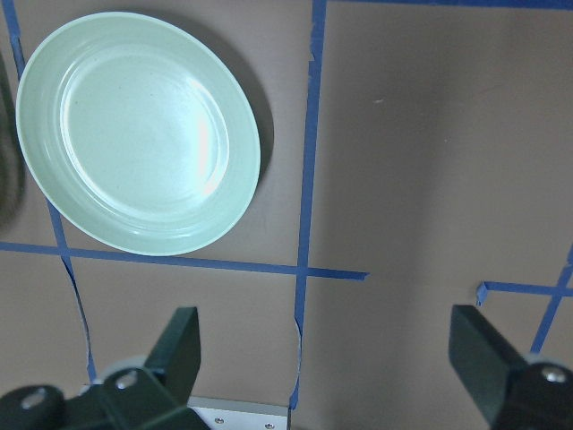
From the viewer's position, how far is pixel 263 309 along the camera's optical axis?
427mm

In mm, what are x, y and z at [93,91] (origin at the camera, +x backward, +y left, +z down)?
(-336, 160, -98)

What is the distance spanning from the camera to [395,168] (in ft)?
1.142

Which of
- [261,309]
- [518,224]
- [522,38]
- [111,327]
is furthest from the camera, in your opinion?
[111,327]

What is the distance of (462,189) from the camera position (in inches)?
13.81

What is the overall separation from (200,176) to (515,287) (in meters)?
0.304

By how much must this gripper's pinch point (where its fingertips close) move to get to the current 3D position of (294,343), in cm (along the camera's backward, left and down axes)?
(-28.5, 1.1, 9.9)

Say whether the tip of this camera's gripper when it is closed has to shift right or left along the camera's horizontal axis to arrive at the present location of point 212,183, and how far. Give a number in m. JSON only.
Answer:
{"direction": "left", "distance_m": 0.081}

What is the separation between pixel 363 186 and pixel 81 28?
0.247 meters

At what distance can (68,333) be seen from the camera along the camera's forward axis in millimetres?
468

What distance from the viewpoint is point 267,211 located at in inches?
14.83

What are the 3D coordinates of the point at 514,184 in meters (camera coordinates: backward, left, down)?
(-0.345, -0.182, -0.024)

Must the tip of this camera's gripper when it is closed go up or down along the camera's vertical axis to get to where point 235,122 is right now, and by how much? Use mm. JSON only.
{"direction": "up", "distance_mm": 110}

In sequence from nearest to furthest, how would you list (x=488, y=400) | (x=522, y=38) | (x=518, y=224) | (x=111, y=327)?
(x=488, y=400)
(x=522, y=38)
(x=518, y=224)
(x=111, y=327)

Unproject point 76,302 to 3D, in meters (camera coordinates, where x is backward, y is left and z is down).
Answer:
(-0.446, 0.231, 0.094)

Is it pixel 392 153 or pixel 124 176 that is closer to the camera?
pixel 392 153

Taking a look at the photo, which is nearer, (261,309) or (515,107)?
(515,107)

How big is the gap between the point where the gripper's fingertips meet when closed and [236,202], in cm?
20.8

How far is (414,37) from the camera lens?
0.992 ft

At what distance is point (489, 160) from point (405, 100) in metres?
0.086

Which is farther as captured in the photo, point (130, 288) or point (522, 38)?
point (130, 288)

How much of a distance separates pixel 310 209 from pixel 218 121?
0.109 meters

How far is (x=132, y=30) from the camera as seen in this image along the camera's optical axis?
0.994ft

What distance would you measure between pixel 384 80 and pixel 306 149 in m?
0.081

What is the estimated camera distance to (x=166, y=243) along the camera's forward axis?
0.379 m

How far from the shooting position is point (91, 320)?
45.6cm

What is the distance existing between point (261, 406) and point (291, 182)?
286mm
